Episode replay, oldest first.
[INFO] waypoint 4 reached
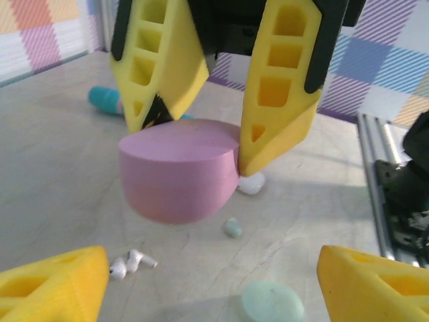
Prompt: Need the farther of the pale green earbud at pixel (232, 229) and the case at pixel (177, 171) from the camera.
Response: the pale green earbud

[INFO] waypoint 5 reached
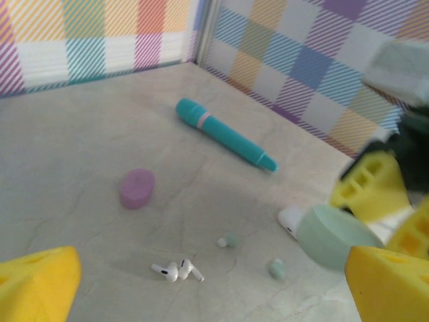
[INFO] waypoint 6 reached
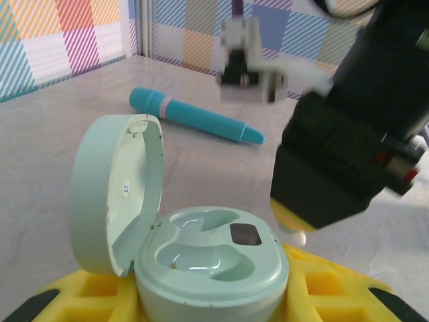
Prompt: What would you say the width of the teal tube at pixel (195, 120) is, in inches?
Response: ~1.3 in

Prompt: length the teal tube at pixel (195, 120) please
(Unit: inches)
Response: ~9.1 in

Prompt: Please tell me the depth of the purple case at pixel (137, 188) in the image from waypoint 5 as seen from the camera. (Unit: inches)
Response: ~14.0 in

